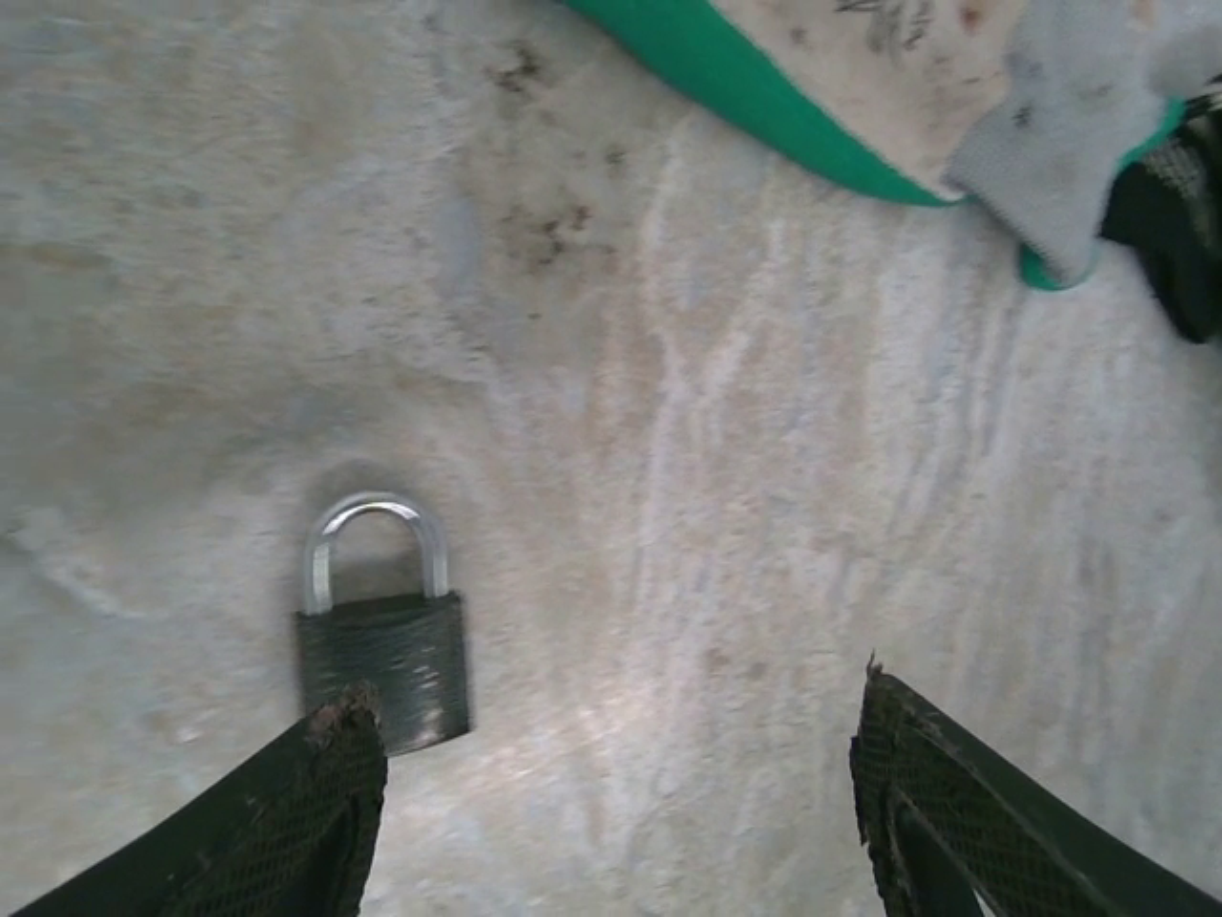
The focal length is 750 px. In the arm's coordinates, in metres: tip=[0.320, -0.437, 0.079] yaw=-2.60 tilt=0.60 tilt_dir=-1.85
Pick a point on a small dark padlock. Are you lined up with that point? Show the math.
Small dark padlock: pixel (401, 644)
Spot straight below the gripper: (471, 595)
Gap right in the picture ≈ -0.016 m
Gap up in the picture ≈ -0.005 m
Picture right, in the arm's axes = (cos(yaw), sin(yaw)) = (cos(-2.60), sin(-2.60)) = (-0.857, -0.516)
Picture up, in the arm's axes = (-sin(yaw), cos(yaw)) = (0.516, -0.857)
Move = gap right × picture right + gap up × picture up = -0.016 × (-0.857, -0.516) + (-0.005) × (0.516, -0.857) = (0.011, 0.013) m
Target = tip + move = (0.320, -0.437) + (0.011, 0.013) = (0.331, -0.424) m
Distance to move = √(0.011² + 0.013²) = 0.017 m
Lined up (within 0.02 m)? 0.017 < 0.02, so yes
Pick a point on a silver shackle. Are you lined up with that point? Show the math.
Silver shackle: pixel (316, 572)
Spot straight below the gripper: (471, 595)
Gap right in the picture ≈ -0.030 m
Gap up in the picture ≈ 0.008 m
Picture right, in the arm's axes = (cos(yaw), sin(yaw)) = (cos(-2.60), sin(-2.60)) = (-0.857, -0.516)
Picture up, in the arm's axes = (-sin(yaw), cos(yaw)) = (0.516, -0.857)
Move = gap right × picture right + gap up × picture up = -0.030 × (-0.857, -0.516) + 0.008 × (0.516, -0.857) = (0.030, 0.009) m
Target = tip + move = (0.320, -0.437) + (0.030, 0.009) = (0.350, -0.428) m
Distance to move = √(0.030² + 0.009²) = 0.031 m
Lined up (within 0.02 m)? 0.031 ≥ 0.02, so no
